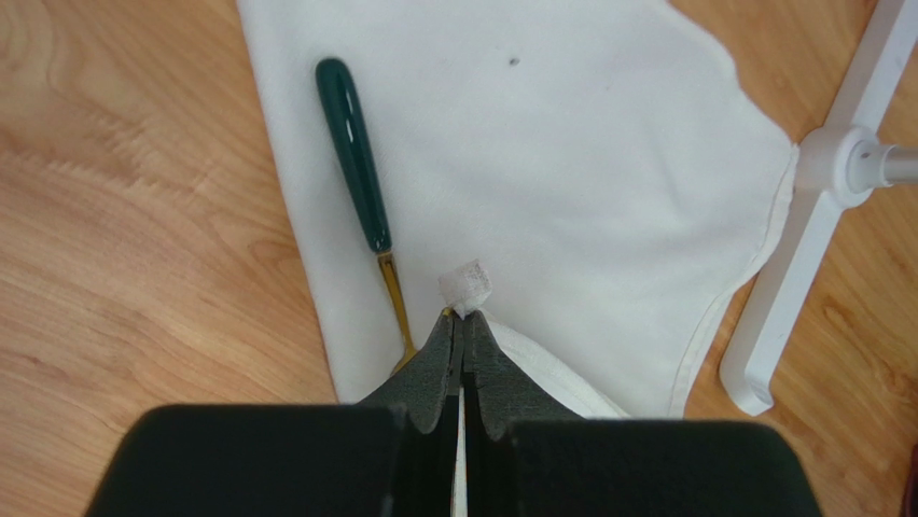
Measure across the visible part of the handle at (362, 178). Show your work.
Actual size ≈ 8.5 cm
Endpoints: (328, 58), (383, 251)
Size in the image = √((383 − 328)² + (251 − 58)²) = 201 px
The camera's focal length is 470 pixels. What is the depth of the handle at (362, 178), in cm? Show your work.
Depth = focal length × actual size ÷ size in the image = 470 × 8.5 ÷ 201 = 19.9 cm
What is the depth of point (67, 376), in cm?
17.9
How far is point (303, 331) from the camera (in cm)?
21.3
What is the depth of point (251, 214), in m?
0.198
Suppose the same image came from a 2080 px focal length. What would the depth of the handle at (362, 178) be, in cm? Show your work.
Depth = focal length × actual size ÷ size in the image = 2080 × 8.5 ÷ 201 = 88.0 cm
